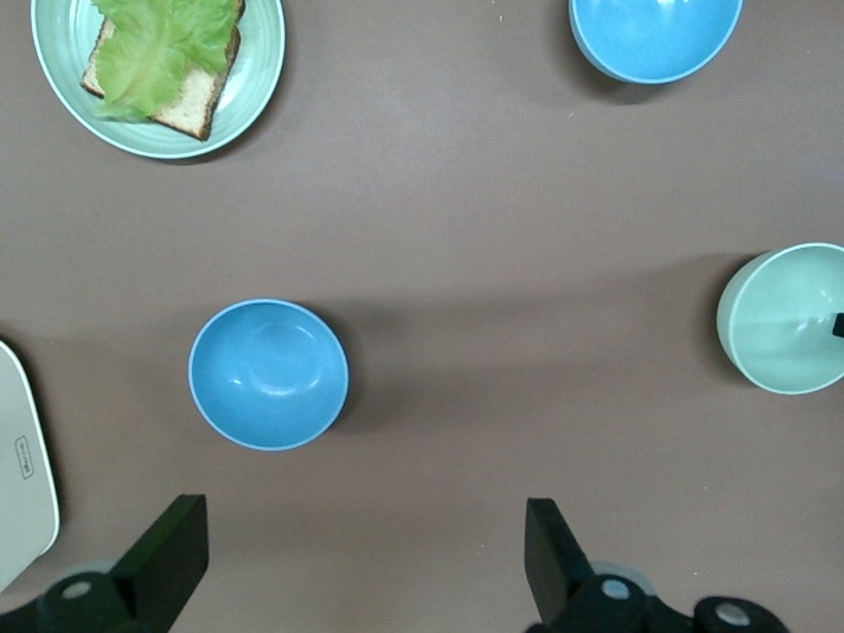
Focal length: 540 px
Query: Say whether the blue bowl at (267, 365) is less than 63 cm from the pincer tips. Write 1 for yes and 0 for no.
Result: 1
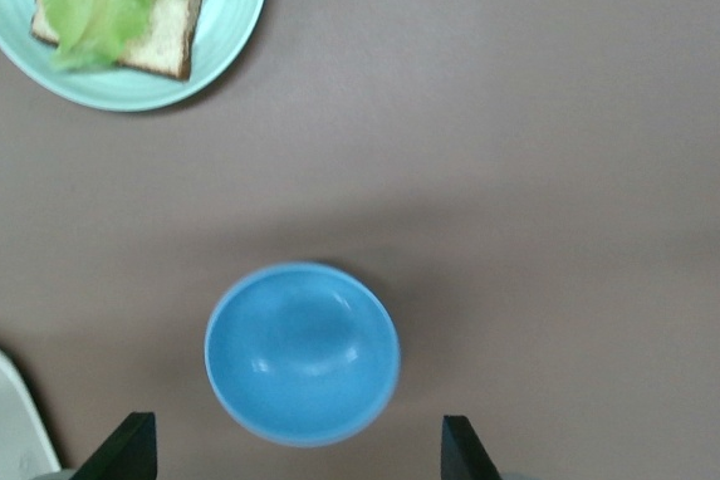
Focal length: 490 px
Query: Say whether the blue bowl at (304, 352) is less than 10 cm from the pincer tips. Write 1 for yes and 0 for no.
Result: 0
